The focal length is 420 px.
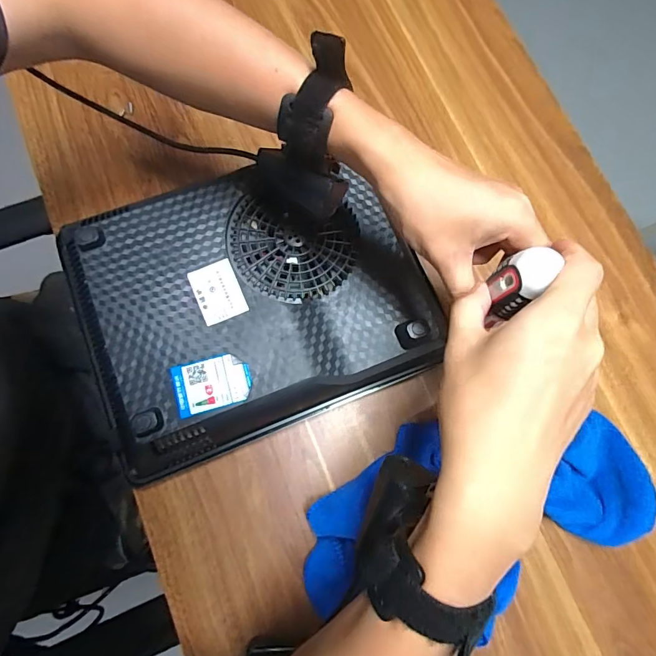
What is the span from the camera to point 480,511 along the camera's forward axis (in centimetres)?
19.1

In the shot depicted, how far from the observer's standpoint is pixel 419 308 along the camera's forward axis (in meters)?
0.399

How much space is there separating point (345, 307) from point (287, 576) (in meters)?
0.252

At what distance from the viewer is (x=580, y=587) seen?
0.387m

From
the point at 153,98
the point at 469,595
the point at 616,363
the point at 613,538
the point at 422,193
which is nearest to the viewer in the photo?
the point at 469,595

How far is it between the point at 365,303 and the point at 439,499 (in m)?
0.228

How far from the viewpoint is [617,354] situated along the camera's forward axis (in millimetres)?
440

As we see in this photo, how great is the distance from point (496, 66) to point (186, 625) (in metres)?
0.689

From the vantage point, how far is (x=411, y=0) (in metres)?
0.534

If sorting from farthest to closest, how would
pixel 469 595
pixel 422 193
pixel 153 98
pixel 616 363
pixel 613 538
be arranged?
pixel 153 98 → pixel 616 363 → pixel 613 538 → pixel 422 193 → pixel 469 595

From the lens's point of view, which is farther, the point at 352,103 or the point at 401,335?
the point at 401,335

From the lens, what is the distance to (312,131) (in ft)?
0.888

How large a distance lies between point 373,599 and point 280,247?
0.962ft

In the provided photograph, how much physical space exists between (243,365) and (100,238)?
0.183 m

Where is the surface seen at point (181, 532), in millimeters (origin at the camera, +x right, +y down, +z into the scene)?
(-137, 190, 388)

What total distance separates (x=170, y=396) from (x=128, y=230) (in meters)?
0.166

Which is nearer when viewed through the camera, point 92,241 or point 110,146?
point 92,241

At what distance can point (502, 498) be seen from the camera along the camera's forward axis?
0.191 meters

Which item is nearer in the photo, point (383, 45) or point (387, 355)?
point (387, 355)

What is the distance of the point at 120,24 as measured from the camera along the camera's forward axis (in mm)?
259

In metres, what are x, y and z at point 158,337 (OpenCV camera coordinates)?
(-0.152, 0.009, 0.374)

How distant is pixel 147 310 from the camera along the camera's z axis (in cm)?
38.0

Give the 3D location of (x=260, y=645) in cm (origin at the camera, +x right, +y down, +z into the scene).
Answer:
(-5.9, 27.7, 36.3)
